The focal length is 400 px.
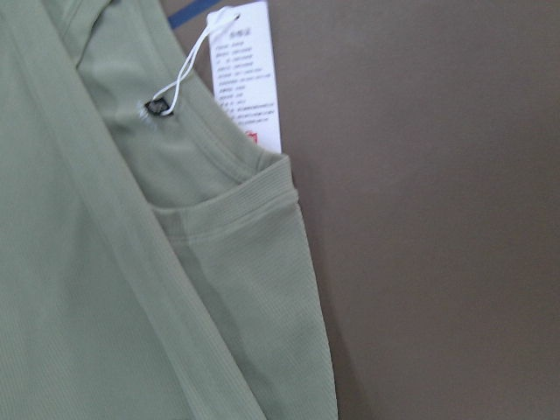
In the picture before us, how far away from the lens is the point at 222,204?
0.824 feet

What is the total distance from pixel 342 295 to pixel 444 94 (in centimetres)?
12.9

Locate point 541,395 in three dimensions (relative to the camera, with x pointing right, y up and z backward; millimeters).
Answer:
(134, -96, -208)

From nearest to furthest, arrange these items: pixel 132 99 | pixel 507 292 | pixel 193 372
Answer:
pixel 507 292, pixel 193 372, pixel 132 99

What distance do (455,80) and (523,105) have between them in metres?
0.039

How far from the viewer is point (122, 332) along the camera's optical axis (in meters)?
0.259

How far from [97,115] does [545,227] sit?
28.0 centimetres

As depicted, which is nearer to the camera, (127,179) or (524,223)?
(524,223)

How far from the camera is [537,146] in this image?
0.717 ft

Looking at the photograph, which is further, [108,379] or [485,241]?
[108,379]

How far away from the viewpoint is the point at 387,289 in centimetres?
22.8

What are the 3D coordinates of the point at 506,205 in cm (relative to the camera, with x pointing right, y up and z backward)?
(12.1, 0.2, -21.8)

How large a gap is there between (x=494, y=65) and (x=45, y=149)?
29.1cm

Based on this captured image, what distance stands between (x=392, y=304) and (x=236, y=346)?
0.095 metres

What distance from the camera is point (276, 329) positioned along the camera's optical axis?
0.782 feet

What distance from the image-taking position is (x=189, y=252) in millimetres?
254

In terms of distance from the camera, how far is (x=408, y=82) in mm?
235

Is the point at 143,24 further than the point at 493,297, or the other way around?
the point at 143,24

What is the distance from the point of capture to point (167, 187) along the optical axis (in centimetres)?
25.8

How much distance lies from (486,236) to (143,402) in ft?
0.740

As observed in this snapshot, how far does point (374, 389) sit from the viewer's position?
0.738 ft

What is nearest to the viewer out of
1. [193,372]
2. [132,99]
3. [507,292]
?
[507,292]

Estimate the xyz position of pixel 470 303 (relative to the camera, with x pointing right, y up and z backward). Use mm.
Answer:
(102, -51, -218)
